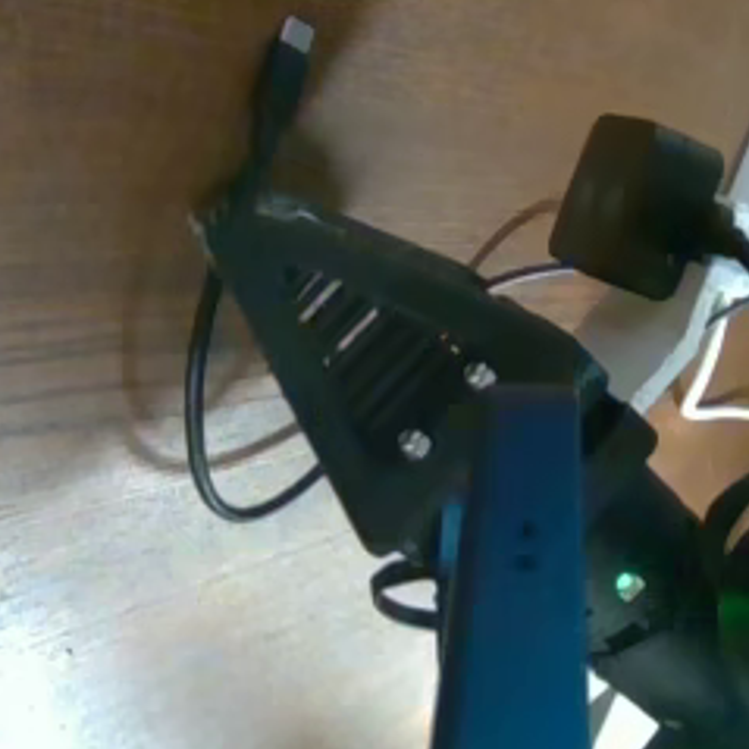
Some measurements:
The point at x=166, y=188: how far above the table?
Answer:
It's 0 millimetres up.
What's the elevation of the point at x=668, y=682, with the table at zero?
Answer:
Its height is 145 millimetres.
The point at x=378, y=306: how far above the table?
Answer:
It's 65 millimetres up.
